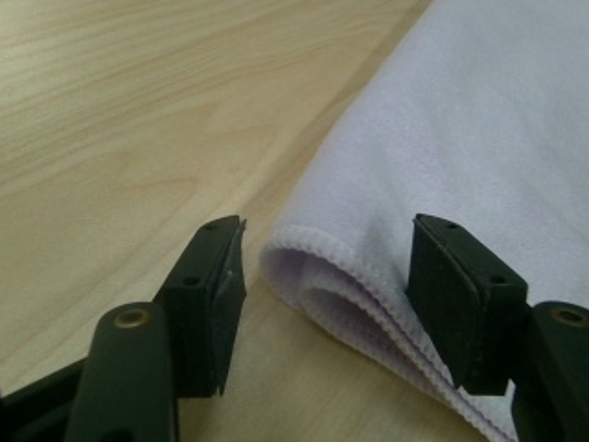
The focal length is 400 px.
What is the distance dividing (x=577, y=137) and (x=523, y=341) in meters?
0.17

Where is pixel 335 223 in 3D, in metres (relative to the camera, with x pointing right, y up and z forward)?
(0.010, -0.001, 0.102)

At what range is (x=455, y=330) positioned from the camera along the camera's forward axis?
76 millimetres

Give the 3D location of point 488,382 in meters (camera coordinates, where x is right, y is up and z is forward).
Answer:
(0.035, -0.029, 0.072)

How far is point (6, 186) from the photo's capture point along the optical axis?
112 millimetres

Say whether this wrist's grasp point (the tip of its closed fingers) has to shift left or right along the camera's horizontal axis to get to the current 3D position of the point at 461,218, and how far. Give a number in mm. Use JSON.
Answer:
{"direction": "right", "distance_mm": 49}

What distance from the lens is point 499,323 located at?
69 millimetres

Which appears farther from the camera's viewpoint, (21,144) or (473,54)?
(473,54)

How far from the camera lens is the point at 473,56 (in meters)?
0.20

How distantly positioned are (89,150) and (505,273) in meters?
0.12

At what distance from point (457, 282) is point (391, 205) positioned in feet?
0.16

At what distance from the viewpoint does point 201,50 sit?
0.552ft

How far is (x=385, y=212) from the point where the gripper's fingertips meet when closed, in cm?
2.2

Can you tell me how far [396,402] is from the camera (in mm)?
116

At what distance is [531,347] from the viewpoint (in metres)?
0.07

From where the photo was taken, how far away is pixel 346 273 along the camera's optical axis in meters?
0.09

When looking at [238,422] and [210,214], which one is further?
[210,214]

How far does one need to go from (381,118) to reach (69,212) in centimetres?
11.3

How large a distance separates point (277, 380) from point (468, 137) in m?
0.13

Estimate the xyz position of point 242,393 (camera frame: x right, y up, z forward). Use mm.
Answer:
(-14, -45, 104)

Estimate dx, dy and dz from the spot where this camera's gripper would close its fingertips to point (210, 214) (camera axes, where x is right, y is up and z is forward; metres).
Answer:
(-0.035, 0.010, 0.015)

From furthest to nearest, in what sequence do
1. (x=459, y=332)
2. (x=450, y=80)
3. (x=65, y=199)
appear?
(x=450, y=80) → (x=65, y=199) → (x=459, y=332)

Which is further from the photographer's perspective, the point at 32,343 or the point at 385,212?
the point at 385,212

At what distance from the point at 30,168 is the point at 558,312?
0.448ft

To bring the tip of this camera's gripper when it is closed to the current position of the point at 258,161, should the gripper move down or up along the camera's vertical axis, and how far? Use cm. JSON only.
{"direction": "up", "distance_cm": 2.9}

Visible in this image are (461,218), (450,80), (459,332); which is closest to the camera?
(459,332)

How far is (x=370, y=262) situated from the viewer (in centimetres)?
10.0
